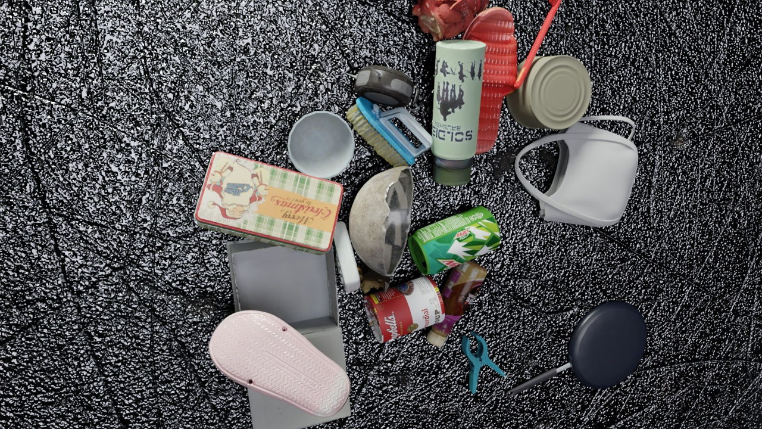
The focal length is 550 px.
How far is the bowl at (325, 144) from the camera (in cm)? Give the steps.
Opposite edges: (321, 111), (321, 178)
Physical span across the line of sight ≈ 10.6 cm
Span in pixels = 178 - 111 = 67 px
Distance from the camera = focal length × physical span / span in pixels = 550 × 10.6 / 67 = 87.0 cm
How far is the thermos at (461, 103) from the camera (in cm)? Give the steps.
Opposite edges: (461, 40), (454, 185)
Physical span across the line of sight ≈ 23.8 cm
Span in pixels = √((461 - 454)² + (185 - 40)²) = 145 px
Distance from the camera = focal length × physical span / span in pixels = 550 × 23.8 / 145 = 90.3 cm
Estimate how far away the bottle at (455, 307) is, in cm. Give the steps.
Opposite edges: (474, 262), (431, 343)
Physical span across the line of sight ≈ 16.8 cm
Span in pixels = √((474 - 431)² + (343 - 262)²) = 92 px
Distance from the camera = focal length × physical span / span in pixels = 550 × 16.8 / 92 = 100.4 cm
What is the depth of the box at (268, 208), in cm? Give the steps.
Opposite edges: (201, 187), (337, 221)
Physical span across the line of sight ≈ 21.1 cm
Span in pixels = √((337 - 201)² + (221 - 187)²) = 140 px
Distance from the camera = focal length × physical span / span in pixels = 550 × 21.1 / 140 = 82.9 cm
